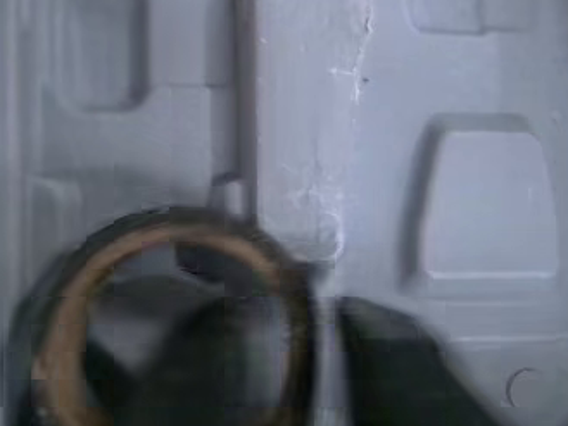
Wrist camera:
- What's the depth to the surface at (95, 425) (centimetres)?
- ~9.0 centimetres
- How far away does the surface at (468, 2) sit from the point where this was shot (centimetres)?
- ~12.6 centimetres
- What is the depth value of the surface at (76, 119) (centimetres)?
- ~10.6 centimetres
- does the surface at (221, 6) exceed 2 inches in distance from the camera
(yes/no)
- yes
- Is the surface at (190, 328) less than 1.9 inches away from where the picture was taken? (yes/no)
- no
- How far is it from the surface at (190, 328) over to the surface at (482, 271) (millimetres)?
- ~55 millimetres
